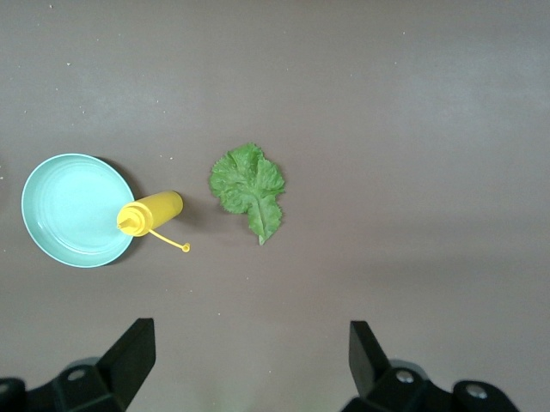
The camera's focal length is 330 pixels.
If this photo were turned upside down, would the yellow squeeze bottle at pixel (140,216) show up to the left or right of the green lettuce leaf?

right

If a reach ended at the green lettuce leaf instead of the yellow squeeze bottle at pixel (140,216), which way must the arm go to fix it, right or left?

left

